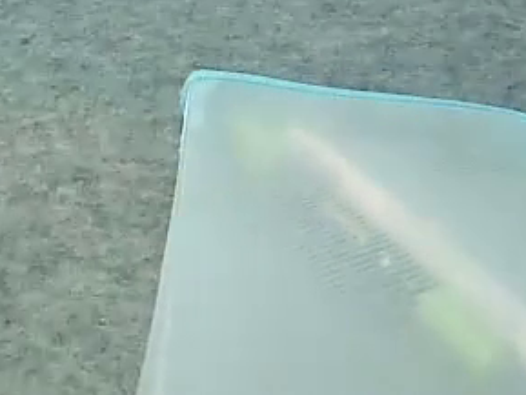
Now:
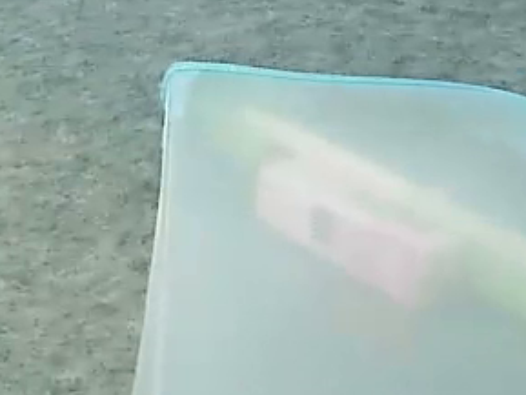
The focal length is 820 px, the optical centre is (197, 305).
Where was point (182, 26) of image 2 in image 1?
[292, 35]
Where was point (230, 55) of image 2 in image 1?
[337, 67]
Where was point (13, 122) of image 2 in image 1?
[121, 118]
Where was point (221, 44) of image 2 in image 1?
[331, 56]
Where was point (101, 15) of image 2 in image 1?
[211, 19]
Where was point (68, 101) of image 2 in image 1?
[175, 101]
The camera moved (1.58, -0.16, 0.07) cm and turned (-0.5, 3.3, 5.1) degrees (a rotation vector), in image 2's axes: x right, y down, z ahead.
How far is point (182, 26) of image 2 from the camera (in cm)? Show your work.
Same point in image 1: (292, 35)
Lens distortion: small
Corrected for the turn = (292, 35) rotated by (0.5, -3.3, -5.1) degrees = (220, 23)
Shift in x = 220 - 182 = 38 px
Pixels from centre = 220 - 197 = 23 px
Depth = (focal length * move right - pixels from centre * move ahead) / shift = (820 * 1.58 - 23 * 0.07) / 38 = (1295.6 - 1.61) / 38 = 1293.99 / 38 = 34.1 cm
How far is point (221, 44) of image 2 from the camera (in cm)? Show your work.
Same point in image 1: (331, 56)
Lens distortion: small
Corrected for the turn = (331, 56) rotated by (0.5, -3.3, -5.1) degrees = (260, 41)
Shift in x = 260 - 221 = 39 px
Pixels from centre = 260 - 197 = 63 px
Depth = (focal length * move right - pixels from centre * move ahead) / shift = (820 * 1.58 - 63 * 0.07) / 39 = (1295.6 - 4.41) / 39 = 1291.19 / 39 = 33.1 cm
